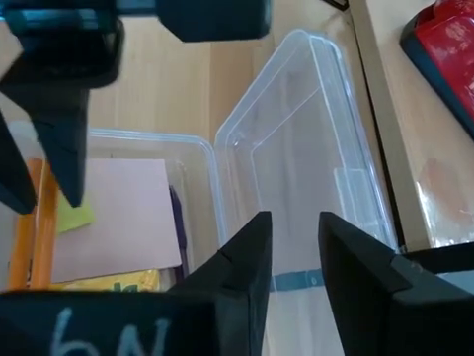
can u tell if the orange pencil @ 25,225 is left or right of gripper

left

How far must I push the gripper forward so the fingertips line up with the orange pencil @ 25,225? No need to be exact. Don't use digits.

three centimetres

